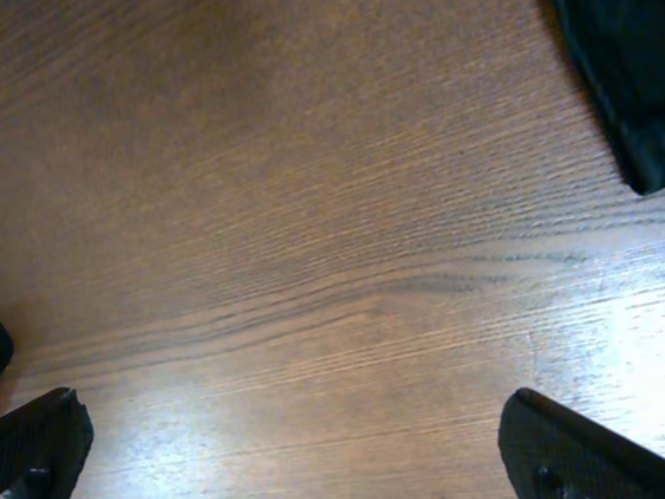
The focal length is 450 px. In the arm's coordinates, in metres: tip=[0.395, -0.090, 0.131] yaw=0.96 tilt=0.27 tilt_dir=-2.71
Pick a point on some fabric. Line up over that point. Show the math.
Fabric: pixel (654, 53)
Spot straight below the gripper: (357, 239)
Offset right in the image ≈ 0.108 m
Offset up in the image ≈ 0.083 m
Image right, in the arm's axes = (cos(yaw), sin(yaw)) = (cos(0.96), sin(0.96)) = (0.574, 0.819)
Image up, in the arm's axes = (-sin(yaw), cos(yaw)) = (-0.819, 0.574)
Move = offset right × image right + offset up × image up = 0.108 × (0.574, 0.819) + 0.083 × (-0.819, 0.574) = (-0.006, 0.136) m
Target = tip + move = (0.395, -0.090) + (-0.006, 0.136) = (0.389, 0.046) m
Distance to move = √((-0.006)² + 0.136²) = 0.136 m
Lined up before the move (within 0.02 m)? 0.136 ≥ 0.02, so no
